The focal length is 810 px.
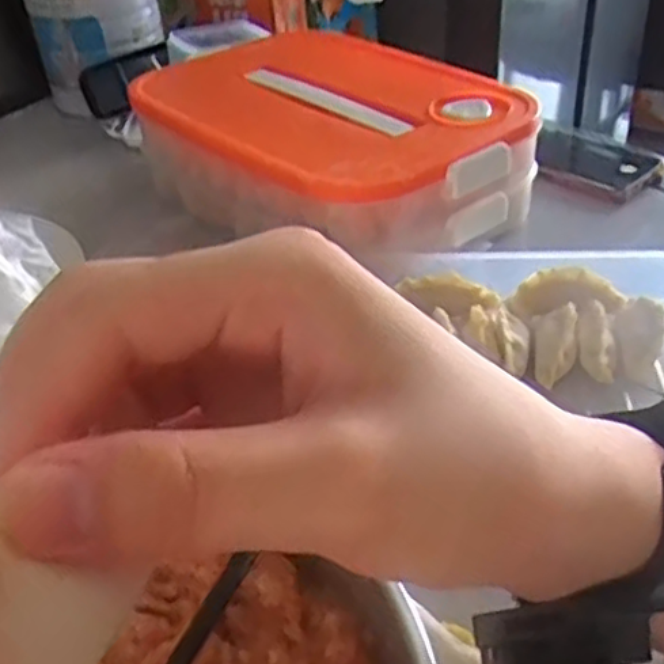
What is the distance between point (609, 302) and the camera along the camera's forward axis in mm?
505

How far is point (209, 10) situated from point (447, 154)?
52.3 centimetres

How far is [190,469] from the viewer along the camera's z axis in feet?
0.413

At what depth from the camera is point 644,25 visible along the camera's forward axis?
1702 mm

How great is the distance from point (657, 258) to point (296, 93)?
0.988 ft

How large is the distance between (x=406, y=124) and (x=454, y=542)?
1.541ft

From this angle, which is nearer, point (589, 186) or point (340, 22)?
point (589, 186)

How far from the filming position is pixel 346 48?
2.296 ft

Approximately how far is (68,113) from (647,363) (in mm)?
646

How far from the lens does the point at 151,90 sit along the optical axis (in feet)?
2.096

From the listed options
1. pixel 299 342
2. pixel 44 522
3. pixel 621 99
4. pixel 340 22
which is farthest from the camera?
pixel 621 99

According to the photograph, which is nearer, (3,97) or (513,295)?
(513,295)

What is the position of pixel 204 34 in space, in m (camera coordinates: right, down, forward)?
(-0.121, -0.283, 0.790)

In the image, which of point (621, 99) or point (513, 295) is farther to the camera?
point (621, 99)

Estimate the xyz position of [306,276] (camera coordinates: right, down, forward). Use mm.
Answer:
(-5, -10, 148)

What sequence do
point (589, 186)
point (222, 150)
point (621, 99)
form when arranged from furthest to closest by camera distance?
point (621, 99)
point (589, 186)
point (222, 150)

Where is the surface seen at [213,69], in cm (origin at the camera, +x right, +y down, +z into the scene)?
(-9.6, -21.4, 67.6)

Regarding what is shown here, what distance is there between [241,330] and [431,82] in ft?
1.717

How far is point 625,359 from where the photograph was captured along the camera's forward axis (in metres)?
0.456

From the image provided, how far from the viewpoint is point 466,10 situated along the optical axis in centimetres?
114.8

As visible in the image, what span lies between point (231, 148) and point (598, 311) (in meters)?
0.267

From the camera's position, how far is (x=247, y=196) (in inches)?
22.44

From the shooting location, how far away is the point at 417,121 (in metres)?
0.584
